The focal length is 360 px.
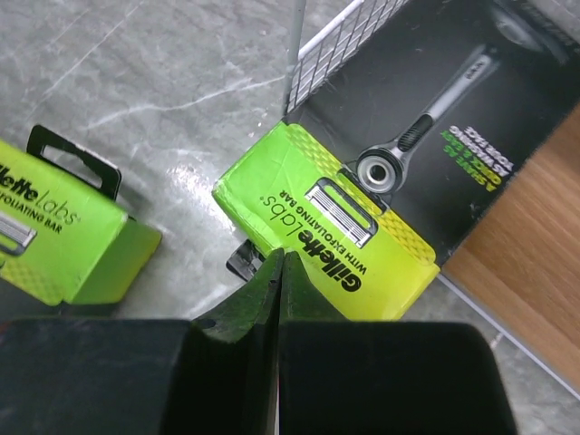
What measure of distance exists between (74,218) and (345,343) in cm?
16.4

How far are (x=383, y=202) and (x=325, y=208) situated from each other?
26 mm

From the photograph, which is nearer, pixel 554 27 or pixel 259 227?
pixel 259 227

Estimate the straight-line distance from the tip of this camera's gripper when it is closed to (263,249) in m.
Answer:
0.012

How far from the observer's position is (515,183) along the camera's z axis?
224 mm

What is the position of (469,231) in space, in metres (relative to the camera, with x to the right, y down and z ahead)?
(0.078, 0.007, 0.159)

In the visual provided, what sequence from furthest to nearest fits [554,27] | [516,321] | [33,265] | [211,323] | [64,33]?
[64,33] → [516,321] → [554,27] → [33,265] → [211,323]

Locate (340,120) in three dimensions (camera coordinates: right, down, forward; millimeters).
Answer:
(20, -43, 161)

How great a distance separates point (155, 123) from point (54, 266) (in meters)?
0.108

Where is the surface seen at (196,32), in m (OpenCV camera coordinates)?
(-0.068, -0.123, 0.238)

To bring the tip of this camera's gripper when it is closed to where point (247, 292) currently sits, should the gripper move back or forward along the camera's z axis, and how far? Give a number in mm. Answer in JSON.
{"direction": "back", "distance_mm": 52}

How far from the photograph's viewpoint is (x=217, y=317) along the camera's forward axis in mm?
79

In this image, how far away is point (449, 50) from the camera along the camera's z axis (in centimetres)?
17.4

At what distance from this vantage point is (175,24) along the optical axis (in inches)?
9.36

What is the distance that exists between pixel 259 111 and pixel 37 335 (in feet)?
0.701

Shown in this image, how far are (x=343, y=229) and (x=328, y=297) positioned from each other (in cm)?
3.0

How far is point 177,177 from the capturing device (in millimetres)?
219

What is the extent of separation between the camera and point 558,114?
0.171 m

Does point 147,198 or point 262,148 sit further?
point 147,198

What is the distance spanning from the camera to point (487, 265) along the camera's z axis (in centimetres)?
21.2

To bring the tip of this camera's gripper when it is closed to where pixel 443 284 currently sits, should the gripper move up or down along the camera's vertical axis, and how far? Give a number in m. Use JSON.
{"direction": "down", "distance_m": 0.024}

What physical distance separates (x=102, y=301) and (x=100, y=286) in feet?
0.042

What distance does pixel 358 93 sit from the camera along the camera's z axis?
164 mm

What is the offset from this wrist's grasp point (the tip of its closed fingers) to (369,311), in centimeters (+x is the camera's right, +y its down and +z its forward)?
(3.6, 2.2, 0.1)

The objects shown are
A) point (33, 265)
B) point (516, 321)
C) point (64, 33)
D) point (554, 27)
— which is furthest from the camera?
point (64, 33)

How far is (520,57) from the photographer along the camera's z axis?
17.5cm
